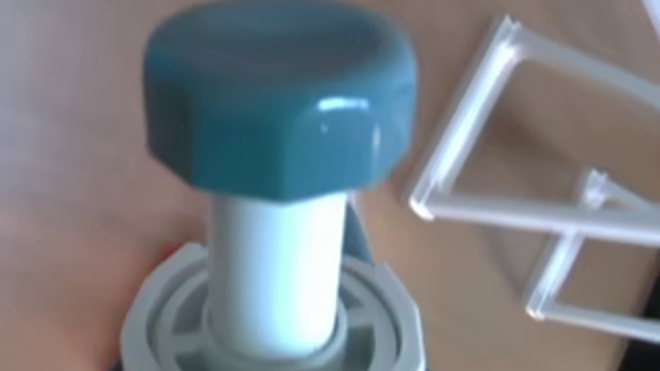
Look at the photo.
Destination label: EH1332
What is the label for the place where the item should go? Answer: The destination label is EH1332.
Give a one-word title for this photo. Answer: Knob
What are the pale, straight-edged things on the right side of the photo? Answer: They look like open white frames made of thin bars.
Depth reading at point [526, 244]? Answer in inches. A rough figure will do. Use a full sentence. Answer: Point [526, 244] has a depth from the camera of 30 inches.
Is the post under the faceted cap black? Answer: No, it's white.
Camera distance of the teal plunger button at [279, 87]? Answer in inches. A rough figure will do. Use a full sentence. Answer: Along the camera's viewing axis, the teal plunger button at [279, 87] is 2 inches out.
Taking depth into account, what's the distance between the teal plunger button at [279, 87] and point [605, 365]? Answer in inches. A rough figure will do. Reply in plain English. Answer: Straight-line distance, the teal plunger button at [279, 87] to point [605, 365]: 47 inches.
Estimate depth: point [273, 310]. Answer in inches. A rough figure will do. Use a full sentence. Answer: The image puts point [273, 310] at a depth of 3 inches.
